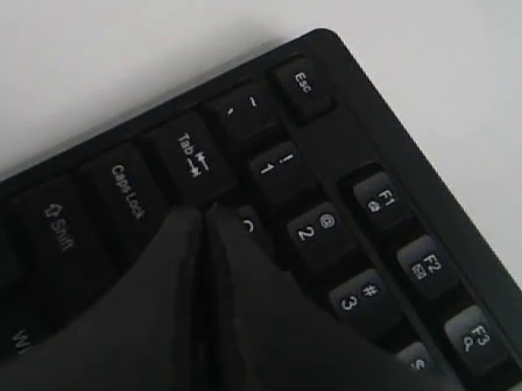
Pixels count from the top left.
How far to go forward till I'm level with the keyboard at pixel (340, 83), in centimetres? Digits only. 5.6
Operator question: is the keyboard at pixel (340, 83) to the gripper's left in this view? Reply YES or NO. NO
